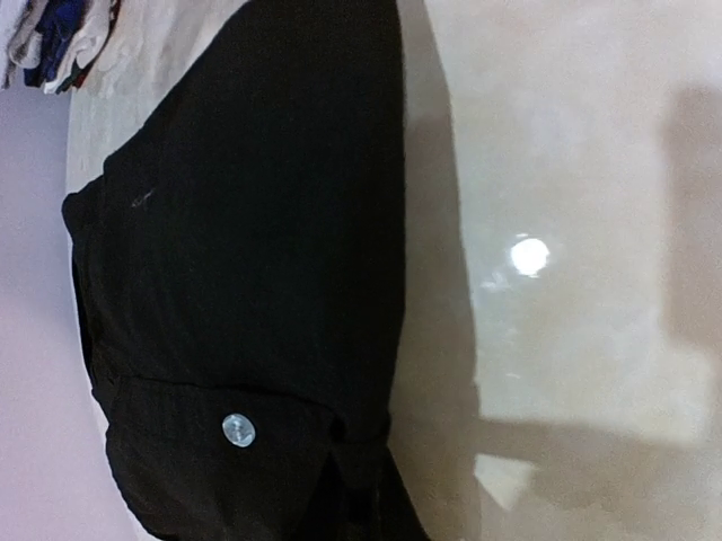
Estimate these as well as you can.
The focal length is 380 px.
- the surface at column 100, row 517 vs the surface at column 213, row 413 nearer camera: The surface at column 213, row 413
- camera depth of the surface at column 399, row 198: 9.8 cm
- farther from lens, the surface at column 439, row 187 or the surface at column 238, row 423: The surface at column 238, row 423
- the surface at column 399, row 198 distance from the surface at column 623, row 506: 10.0 cm
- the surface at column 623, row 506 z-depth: 6.7 cm
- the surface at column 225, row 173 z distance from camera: 12.2 cm
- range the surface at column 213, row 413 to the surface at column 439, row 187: 11.3 cm
